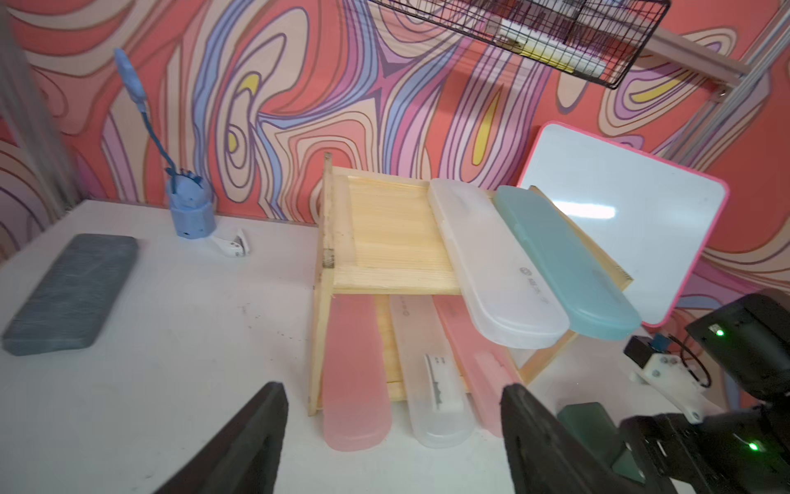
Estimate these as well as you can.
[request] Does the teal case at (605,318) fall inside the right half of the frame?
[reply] yes
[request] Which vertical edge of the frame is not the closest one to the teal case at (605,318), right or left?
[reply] left
